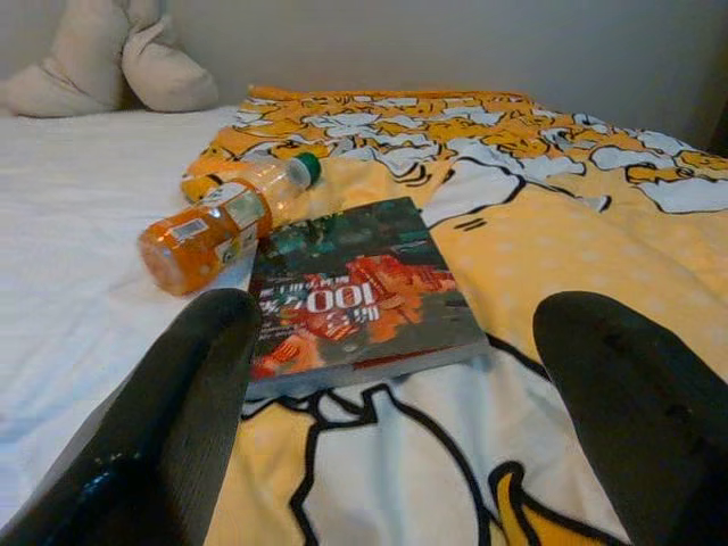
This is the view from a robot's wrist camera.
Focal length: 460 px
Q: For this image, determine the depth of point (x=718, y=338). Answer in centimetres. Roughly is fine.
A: roughly 24 centimetres
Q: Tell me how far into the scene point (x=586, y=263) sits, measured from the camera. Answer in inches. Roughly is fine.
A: roughly 11 inches
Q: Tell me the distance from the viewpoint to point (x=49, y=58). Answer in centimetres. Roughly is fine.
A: roughly 101 centimetres
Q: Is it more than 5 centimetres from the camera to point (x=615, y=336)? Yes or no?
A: yes
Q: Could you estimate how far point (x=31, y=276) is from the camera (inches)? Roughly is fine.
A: roughly 14 inches
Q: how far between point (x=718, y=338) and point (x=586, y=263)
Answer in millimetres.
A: roughly 78 millimetres
